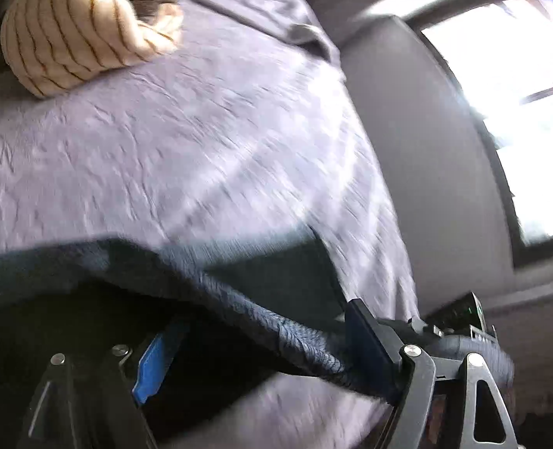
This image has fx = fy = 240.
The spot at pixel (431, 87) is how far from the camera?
77.2 cm

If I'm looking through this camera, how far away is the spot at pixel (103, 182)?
14.2 cm

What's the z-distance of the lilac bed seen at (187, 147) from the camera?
20.0 cm

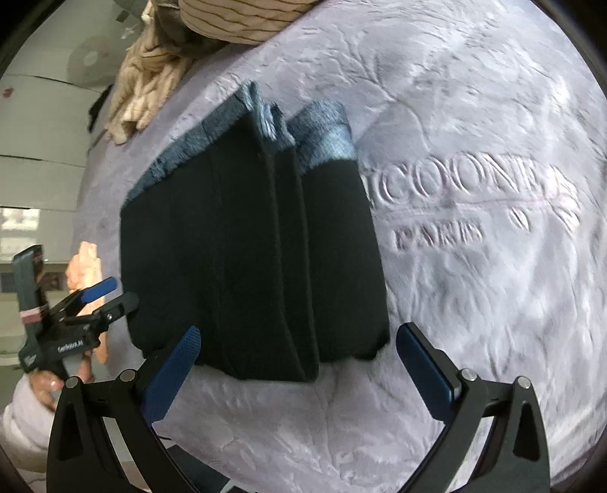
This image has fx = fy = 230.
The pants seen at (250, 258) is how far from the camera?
12.3 cm

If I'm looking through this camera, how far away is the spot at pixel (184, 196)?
15.3 cm

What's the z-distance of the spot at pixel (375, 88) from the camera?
12.5 cm

